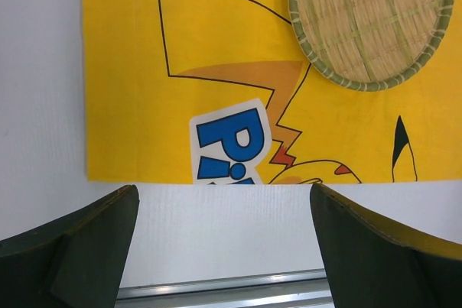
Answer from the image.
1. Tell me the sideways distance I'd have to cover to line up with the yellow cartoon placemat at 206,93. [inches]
0.7 inches left
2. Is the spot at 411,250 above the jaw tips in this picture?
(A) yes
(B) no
(B) no
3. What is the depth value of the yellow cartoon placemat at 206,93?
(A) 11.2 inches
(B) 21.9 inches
(A) 11.2 inches
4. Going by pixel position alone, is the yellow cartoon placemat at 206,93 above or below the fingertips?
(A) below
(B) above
(B) above
